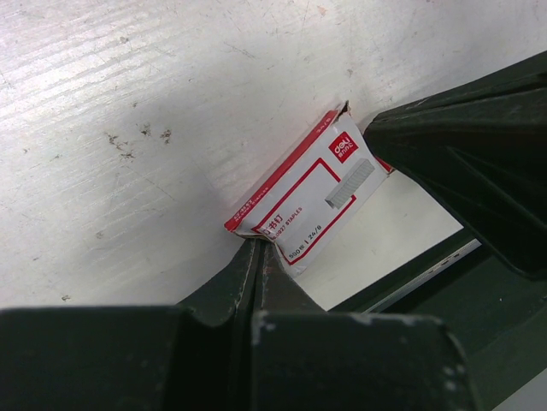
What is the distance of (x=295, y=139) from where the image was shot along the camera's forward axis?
0.14m

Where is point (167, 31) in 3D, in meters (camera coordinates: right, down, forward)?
(-0.037, -0.063, 0.117)

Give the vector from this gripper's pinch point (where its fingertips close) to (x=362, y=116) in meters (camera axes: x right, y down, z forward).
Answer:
(0.046, -0.059, 0.002)

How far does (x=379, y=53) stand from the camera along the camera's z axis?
14.6cm

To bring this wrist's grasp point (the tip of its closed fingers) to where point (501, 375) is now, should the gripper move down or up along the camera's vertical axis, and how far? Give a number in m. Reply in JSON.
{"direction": "down", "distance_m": 0.106}

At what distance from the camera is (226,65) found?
12.7cm

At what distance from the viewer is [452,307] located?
210 mm

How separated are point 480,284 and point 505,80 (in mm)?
156

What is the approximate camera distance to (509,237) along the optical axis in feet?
0.38

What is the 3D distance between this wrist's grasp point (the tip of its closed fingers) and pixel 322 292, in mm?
46

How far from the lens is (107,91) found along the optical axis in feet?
0.38

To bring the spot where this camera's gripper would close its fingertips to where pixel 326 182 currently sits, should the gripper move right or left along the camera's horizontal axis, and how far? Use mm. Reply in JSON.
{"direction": "right", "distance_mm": 28}

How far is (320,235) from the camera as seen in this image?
14.6 cm

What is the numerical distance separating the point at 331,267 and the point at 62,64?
13.9 cm

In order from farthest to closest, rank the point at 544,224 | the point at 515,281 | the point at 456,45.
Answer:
the point at 515,281 → the point at 456,45 → the point at 544,224

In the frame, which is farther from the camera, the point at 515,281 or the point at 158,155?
the point at 515,281

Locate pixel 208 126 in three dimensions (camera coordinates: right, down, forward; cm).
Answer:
(-2.4, -3.2, 13.1)

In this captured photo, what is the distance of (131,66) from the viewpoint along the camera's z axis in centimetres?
11.7

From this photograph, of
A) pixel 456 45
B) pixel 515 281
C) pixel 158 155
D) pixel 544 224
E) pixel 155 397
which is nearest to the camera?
pixel 155 397

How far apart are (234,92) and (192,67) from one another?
0.70 inches

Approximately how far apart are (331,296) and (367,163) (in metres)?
0.07

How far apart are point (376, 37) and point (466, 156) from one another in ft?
0.23

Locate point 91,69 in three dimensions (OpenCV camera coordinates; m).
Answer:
(-0.061, -0.047, 0.113)

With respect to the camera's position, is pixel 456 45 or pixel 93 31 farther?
pixel 456 45

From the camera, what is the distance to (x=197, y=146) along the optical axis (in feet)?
0.43

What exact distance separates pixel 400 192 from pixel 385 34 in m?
0.07

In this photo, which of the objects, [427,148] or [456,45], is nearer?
[427,148]
